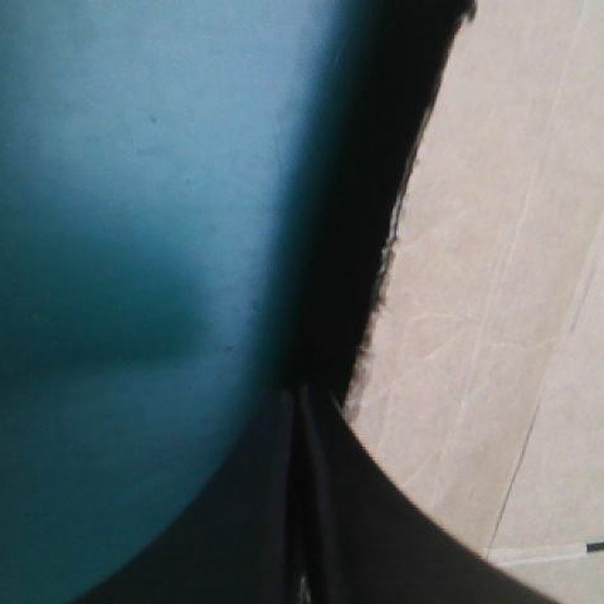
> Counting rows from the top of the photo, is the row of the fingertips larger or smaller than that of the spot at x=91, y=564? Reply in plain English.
The row number is smaller for the fingertips.
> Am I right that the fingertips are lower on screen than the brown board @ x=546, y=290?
Yes.
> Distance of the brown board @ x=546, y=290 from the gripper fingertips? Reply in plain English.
11.1 centimeters, roughly.
